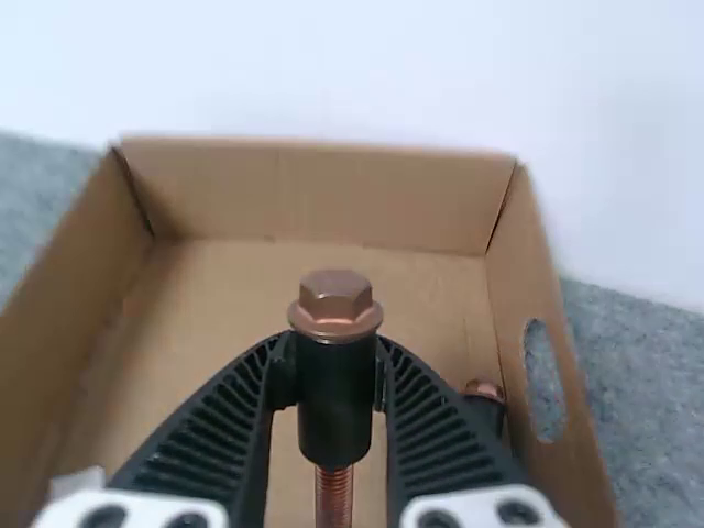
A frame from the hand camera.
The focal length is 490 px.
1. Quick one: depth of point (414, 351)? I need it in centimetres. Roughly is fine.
24
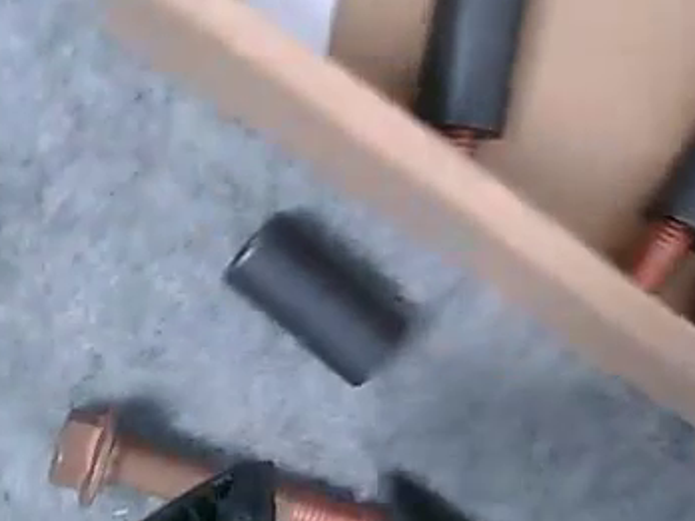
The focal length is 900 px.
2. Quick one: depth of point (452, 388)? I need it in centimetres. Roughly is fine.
19
